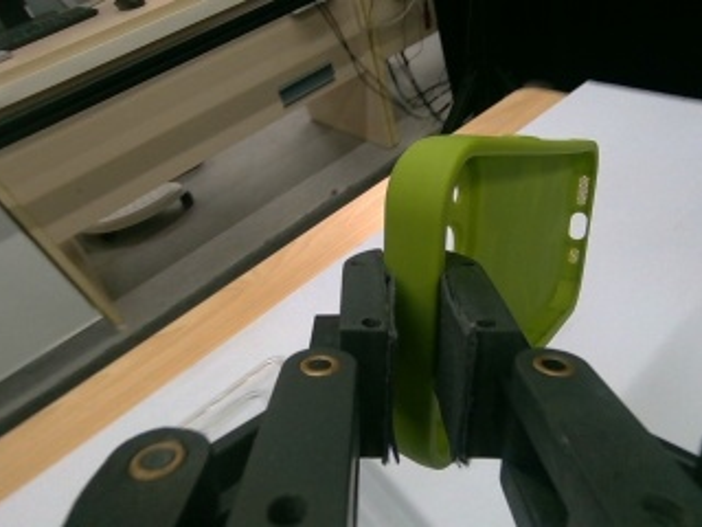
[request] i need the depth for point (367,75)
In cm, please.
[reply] 161.4 cm from the camera.
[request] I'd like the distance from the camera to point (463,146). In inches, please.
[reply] Roughly 3.7 in.
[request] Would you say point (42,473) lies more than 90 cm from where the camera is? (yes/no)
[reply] No
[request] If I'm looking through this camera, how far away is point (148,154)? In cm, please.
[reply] Roughly 133.7 cm.
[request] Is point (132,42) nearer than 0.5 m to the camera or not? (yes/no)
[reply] No
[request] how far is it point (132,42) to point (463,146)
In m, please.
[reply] Roughly 1.264 m in a straight line.
